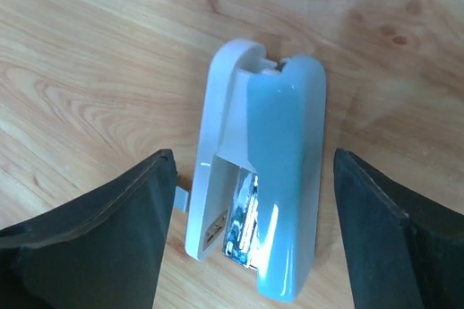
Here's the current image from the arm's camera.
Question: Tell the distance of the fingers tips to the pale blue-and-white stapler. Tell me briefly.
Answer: From the end effector fingertips to the pale blue-and-white stapler it is 1.0 centimeters.

